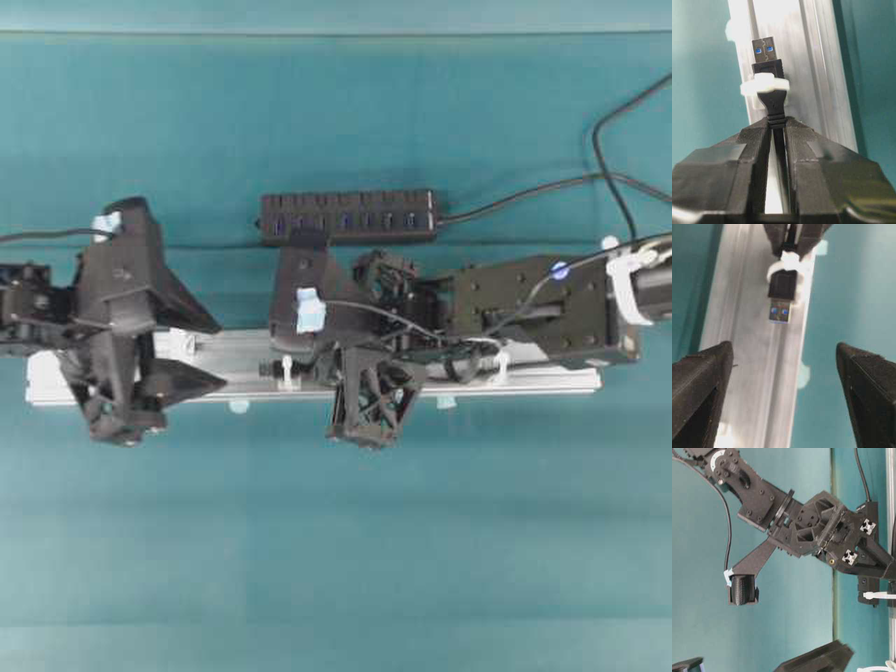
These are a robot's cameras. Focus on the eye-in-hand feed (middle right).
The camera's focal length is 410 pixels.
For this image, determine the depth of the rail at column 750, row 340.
That's 24.4 cm.
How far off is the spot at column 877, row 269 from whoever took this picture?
Approximately 28.4 cm.
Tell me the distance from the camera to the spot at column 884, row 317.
Close to 27.7 cm.
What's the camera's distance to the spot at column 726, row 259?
I'd say 25.0 cm.
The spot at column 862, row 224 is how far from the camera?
Looks like 29.0 cm.
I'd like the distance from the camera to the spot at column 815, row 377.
Close to 26.3 cm.
